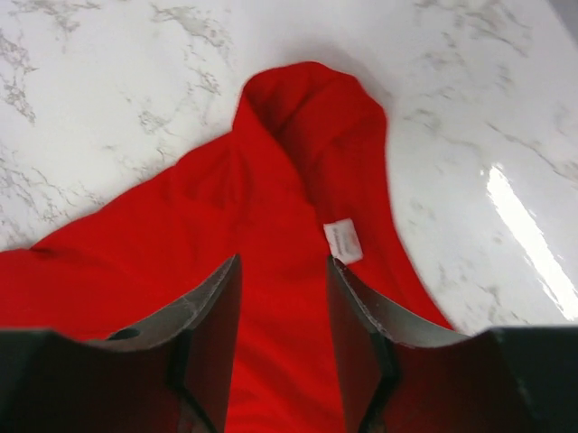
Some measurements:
Query: From the camera's point of view, which is nearer: the spot at pixel 84,66 or the spot at pixel 24,221?
Result: spot at pixel 84,66
Query: Give me the depth of the spot at pixel 103,325. Give it in centimeters. Just the number.
Result: 36.7
Query: Is the spot at pixel 154,77 less than 62 centimetres from the camera?
Result: yes
Query: How far away does the spot at pixel 162,198 sit from the point where this was shot (centimeters)? Just the number.
Result: 28.6
